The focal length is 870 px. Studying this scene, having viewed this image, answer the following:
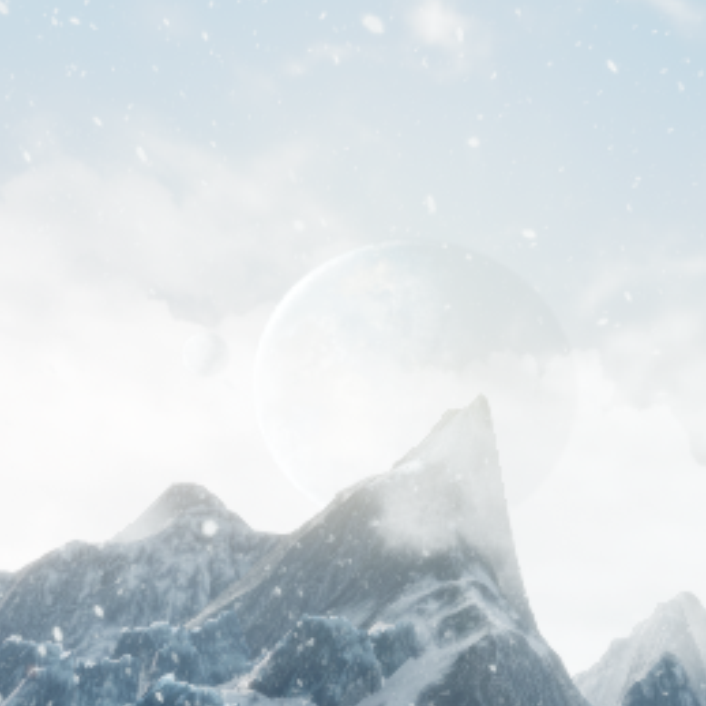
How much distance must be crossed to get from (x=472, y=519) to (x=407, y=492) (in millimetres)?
7062

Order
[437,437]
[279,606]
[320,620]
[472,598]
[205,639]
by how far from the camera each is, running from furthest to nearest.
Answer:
[437,437]
[279,606]
[205,639]
[472,598]
[320,620]

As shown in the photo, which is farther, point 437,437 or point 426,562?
point 437,437

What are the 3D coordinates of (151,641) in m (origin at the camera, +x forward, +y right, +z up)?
(54.61, -11.21, -17.97)

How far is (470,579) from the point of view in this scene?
54.0 metres

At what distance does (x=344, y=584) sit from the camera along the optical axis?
60.3 m

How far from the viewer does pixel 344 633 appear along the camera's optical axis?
44864mm

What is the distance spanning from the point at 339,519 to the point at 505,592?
1344cm

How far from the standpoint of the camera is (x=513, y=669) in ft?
138

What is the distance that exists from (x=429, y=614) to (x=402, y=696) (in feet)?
30.7

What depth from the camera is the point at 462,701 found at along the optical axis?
40253mm

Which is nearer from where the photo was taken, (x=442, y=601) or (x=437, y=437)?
(x=442, y=601)

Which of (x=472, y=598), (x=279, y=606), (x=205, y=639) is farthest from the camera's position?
(x=279, y=606)

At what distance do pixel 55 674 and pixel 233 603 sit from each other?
14.8m

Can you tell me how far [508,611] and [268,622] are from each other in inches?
644

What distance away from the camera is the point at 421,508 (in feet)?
215

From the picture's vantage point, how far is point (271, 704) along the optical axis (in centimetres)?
4139

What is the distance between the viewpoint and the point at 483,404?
7645 centimetres

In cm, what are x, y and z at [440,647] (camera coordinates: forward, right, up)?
(4711, 516, -1682)

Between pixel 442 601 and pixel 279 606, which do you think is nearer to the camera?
pixel 442 601

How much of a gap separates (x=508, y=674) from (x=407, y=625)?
7534mm

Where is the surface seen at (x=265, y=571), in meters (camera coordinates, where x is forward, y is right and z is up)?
(63.81, -5.42, -16.41)

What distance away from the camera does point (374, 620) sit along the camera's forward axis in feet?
169
